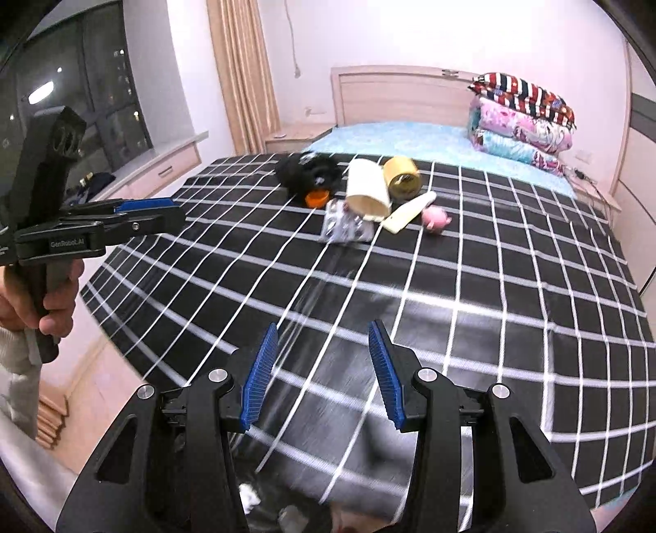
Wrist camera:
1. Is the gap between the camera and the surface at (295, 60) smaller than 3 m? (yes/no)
yes
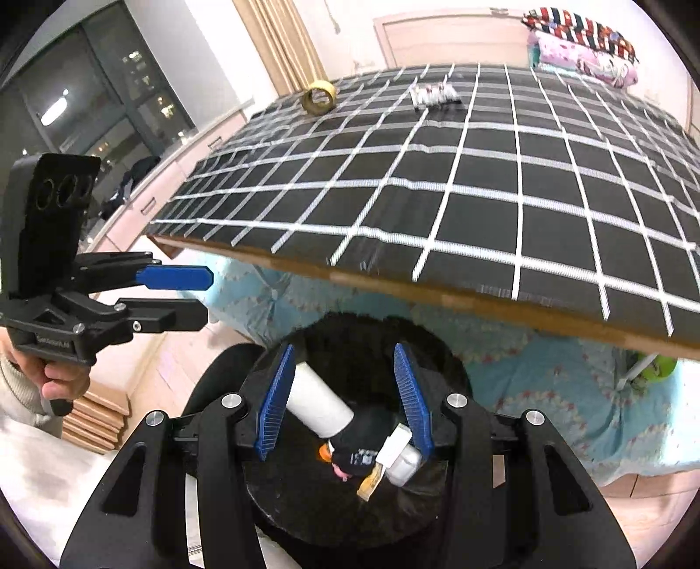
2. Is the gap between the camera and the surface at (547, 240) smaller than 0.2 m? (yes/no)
yes
